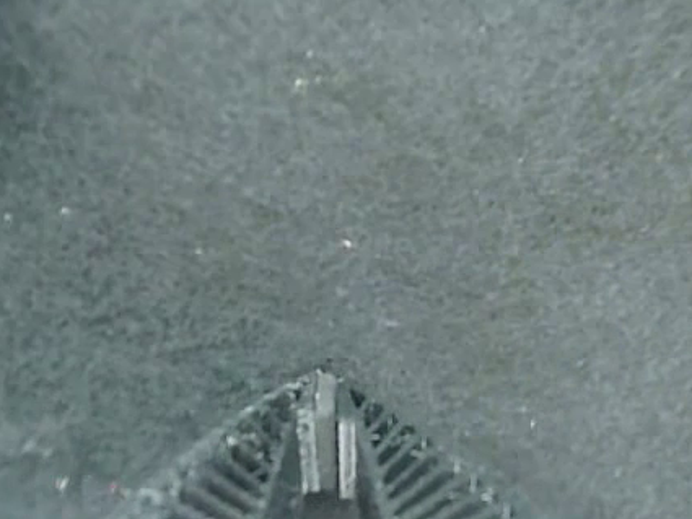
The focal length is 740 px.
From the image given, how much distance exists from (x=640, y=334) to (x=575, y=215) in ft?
0.094

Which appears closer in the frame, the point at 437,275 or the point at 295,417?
the point at 295,417

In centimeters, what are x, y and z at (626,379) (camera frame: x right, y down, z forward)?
(5.9, 2.5, 15.4)

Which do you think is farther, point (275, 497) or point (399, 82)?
point (399, 82)

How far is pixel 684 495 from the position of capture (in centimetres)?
15.7

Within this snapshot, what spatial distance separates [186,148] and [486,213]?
0.062m

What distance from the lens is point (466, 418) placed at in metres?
0.154

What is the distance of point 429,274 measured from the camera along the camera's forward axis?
15.2 cm

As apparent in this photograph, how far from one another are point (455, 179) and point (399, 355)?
0.125 feet

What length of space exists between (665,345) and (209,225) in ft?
0.320

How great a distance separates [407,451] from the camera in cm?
10.6

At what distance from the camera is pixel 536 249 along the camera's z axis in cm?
15.1

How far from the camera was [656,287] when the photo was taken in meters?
0.152

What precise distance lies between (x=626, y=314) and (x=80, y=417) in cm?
11.4

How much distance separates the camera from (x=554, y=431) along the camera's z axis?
6.10 inches

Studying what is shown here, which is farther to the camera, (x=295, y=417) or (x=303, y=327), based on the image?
(x=303, y=327)

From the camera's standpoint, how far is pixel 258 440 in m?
0.109

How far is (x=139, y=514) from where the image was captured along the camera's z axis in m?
0.091

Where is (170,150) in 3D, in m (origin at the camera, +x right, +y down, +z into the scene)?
(-0.035, -0.022, 0.148)

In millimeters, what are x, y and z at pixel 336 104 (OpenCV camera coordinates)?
(-2, -31, 148)
